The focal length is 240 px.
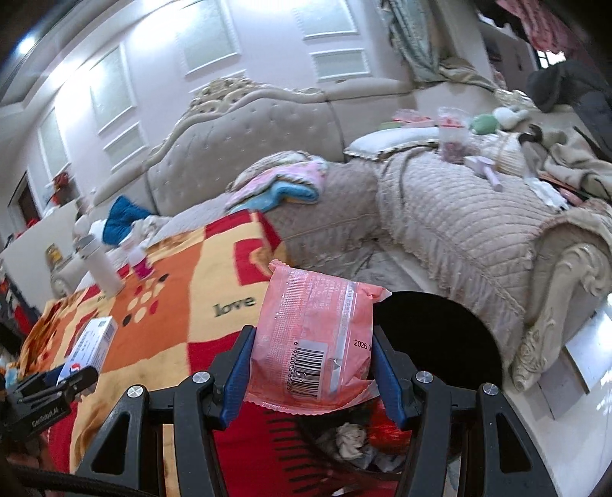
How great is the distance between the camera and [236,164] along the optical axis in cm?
144.7

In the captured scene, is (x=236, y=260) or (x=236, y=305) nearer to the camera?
(x=236, y=305)

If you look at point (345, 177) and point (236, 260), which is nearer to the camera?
point (236, 260)

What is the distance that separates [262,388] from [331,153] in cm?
172.1

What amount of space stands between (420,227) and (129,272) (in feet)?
3.363

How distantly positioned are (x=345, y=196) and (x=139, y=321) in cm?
99.5

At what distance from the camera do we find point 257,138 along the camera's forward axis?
1.382m

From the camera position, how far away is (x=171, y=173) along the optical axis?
1416 millimetres

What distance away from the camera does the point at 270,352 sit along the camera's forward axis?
99mm

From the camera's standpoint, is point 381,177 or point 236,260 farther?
point 381,177

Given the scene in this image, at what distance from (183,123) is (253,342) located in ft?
6.289

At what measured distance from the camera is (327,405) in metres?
0.092

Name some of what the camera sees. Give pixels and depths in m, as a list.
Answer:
- black bin (439,344): 0.243 m
- pink wrapper (314,337): 0.101 m

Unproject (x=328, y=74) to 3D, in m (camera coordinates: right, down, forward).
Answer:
(0.171, -1.580, 1.400)

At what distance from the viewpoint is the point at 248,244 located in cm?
44.2

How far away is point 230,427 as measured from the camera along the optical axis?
15.7cm

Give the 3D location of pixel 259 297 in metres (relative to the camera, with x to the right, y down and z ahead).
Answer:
(-0.061, 0.034, 0.300)

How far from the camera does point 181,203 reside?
1529 millimetres
